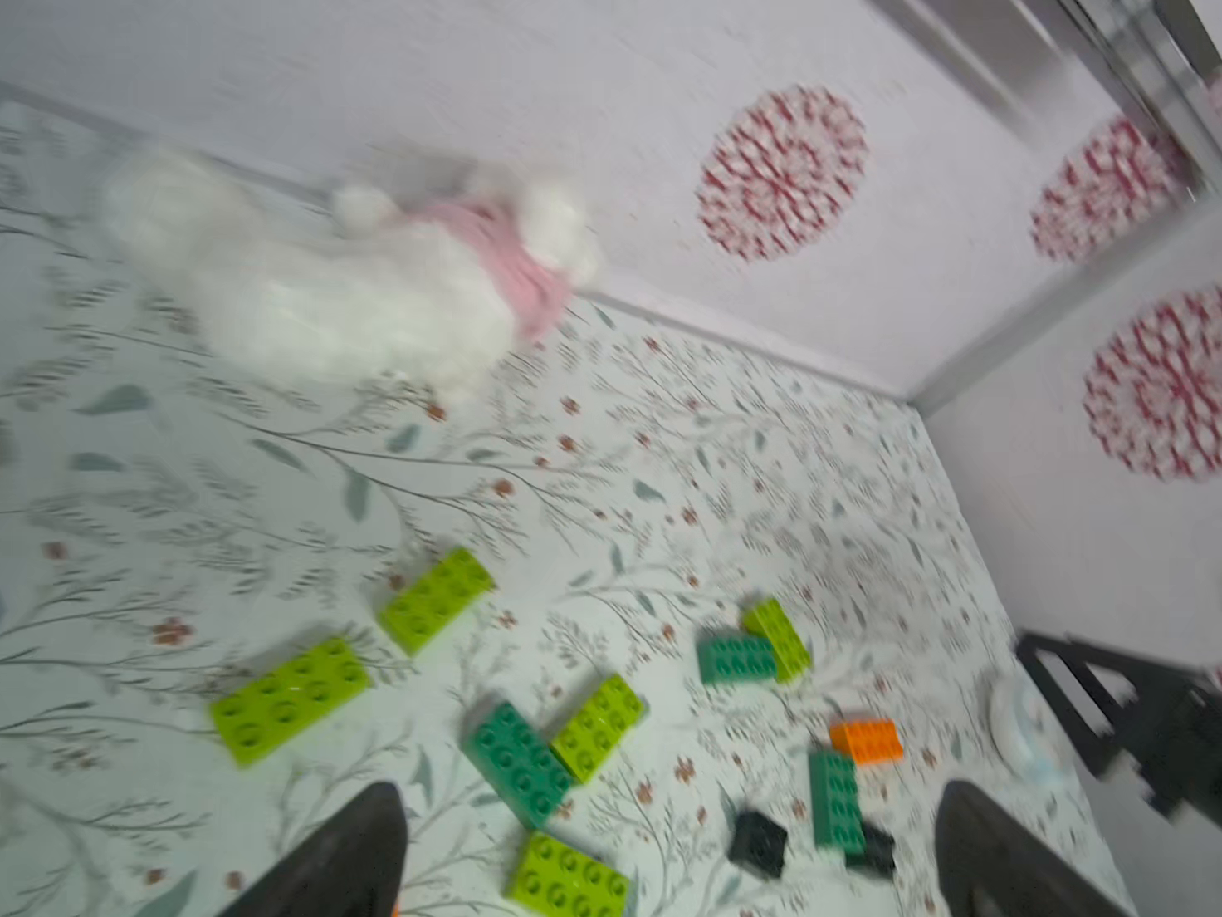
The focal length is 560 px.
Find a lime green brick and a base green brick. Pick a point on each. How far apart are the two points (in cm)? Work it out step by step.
Lime green brick: at (277, 703), depth ≈ 27.9 cm
Base green brick: at (564, 884), depth ≈ 31.3 cm
Gap in the image plane ≈ 17.3 cm
Depth gap = 31.3 - 27.9 = 3.4 cm
Total distance = √(gap in the image plane² + depth gap²) = √(17.3² + 3.4²) = 17.6 cm
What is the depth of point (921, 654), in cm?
60.3
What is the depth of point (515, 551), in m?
0.41
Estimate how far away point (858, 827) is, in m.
0.44
